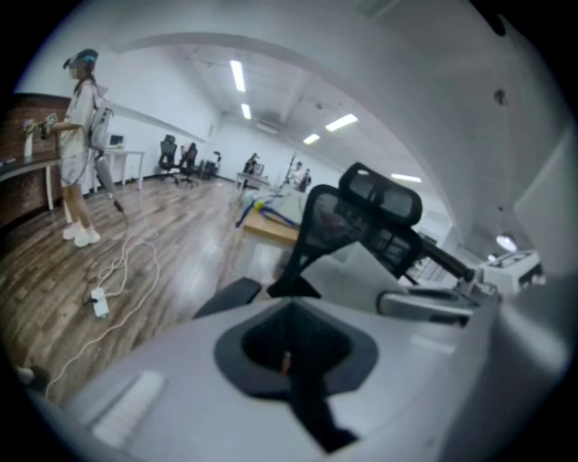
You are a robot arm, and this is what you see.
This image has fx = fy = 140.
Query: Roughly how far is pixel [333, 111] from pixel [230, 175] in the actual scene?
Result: roughly 4441 millimetres
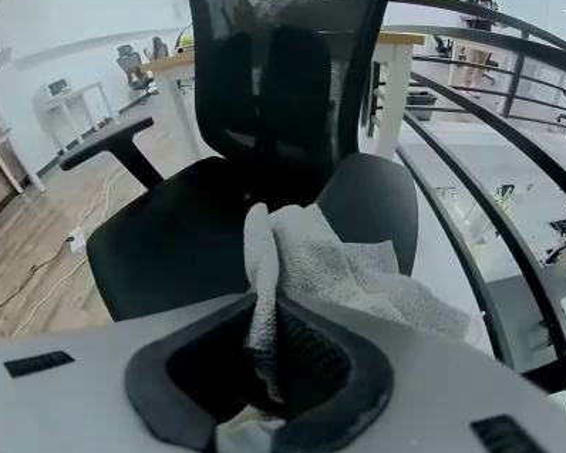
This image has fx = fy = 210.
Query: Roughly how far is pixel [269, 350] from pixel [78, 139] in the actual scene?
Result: roughly 3411 millimetres
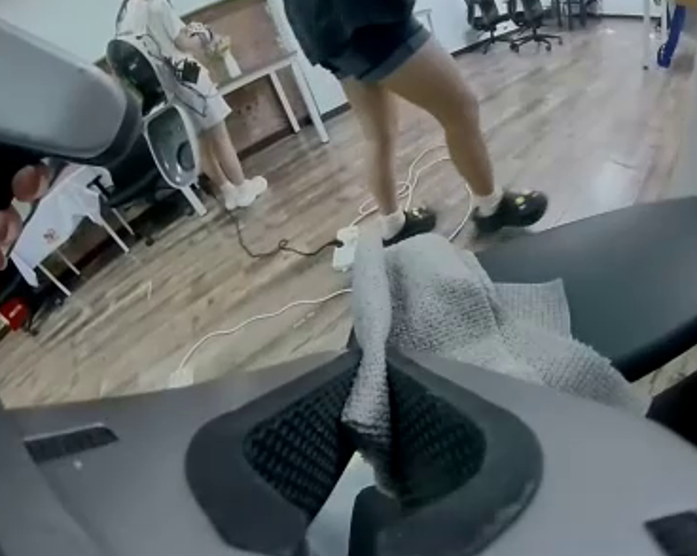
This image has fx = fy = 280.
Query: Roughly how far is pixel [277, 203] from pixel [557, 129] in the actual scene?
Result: roughly 1696 millimetres
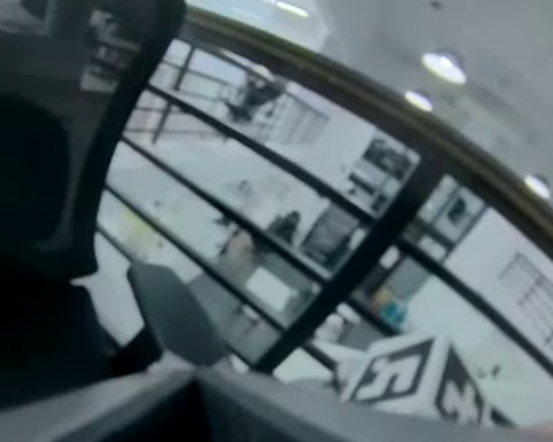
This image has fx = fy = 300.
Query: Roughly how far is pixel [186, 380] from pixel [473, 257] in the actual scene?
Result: roughly 5216 millimetres
